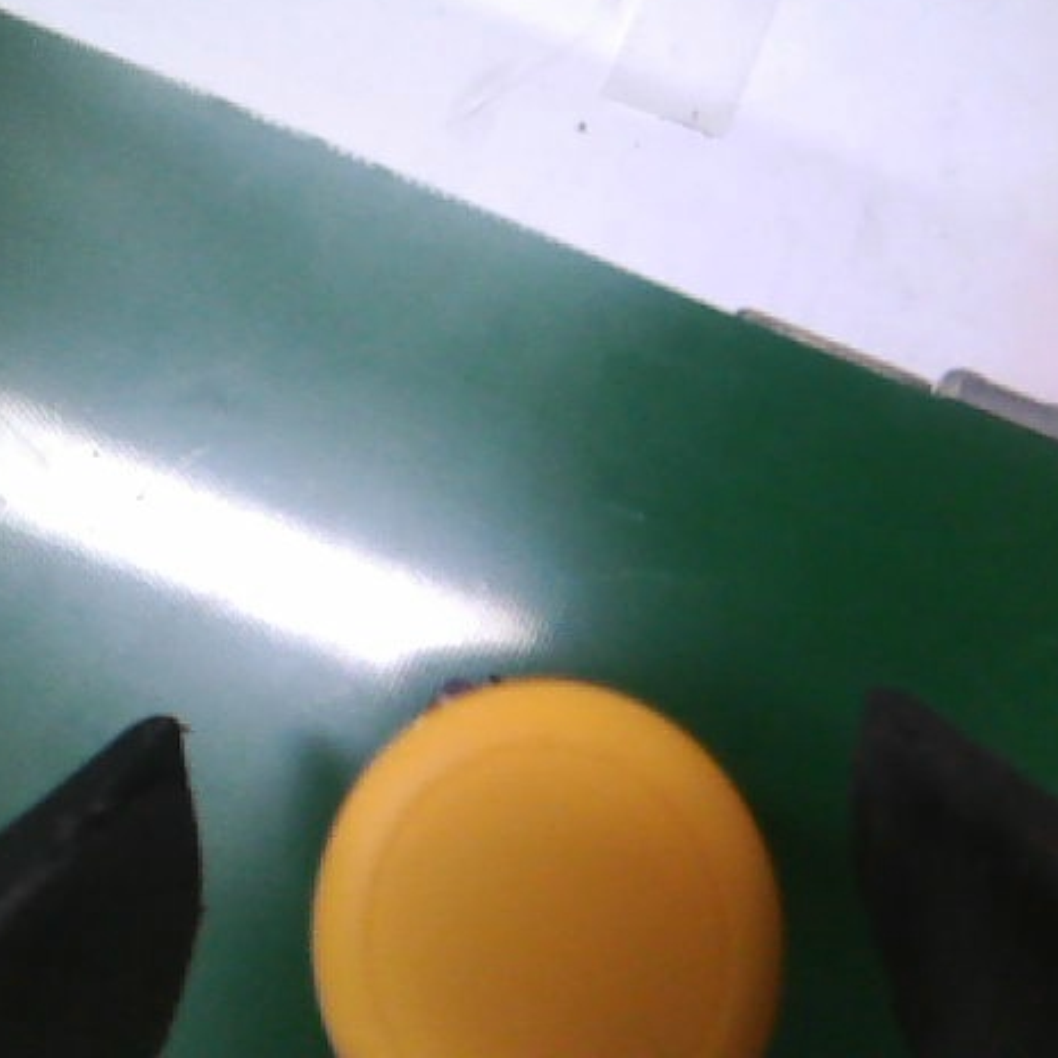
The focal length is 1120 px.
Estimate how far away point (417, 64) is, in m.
0.265
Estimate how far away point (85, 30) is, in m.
0.267
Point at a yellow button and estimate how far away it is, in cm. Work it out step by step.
Location: (547, 886)
Endpoints: (321, 868), (770, 868)
Size in the image = 770 − 321 = 449 px
True size ≈ 4.6 cm
Distance from the camera = focal length × true size / size in the image = 1120 × 4.6 / 449 = 11.5 cm
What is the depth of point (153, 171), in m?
0.185
